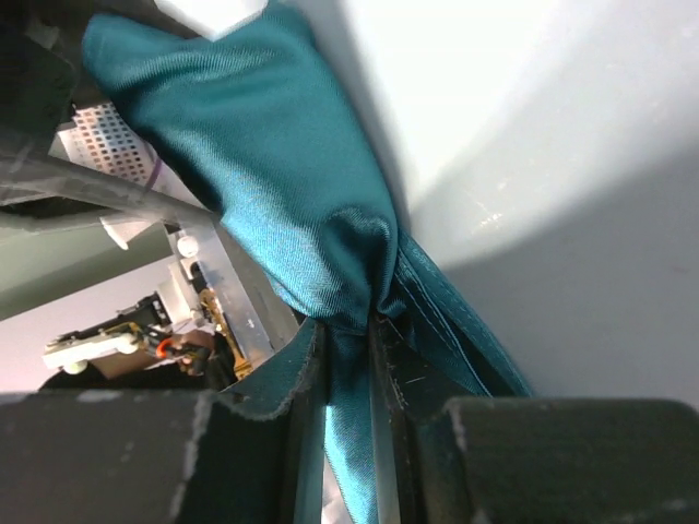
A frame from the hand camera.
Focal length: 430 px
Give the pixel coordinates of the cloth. (262, 164)
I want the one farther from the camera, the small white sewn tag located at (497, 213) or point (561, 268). not in this picture
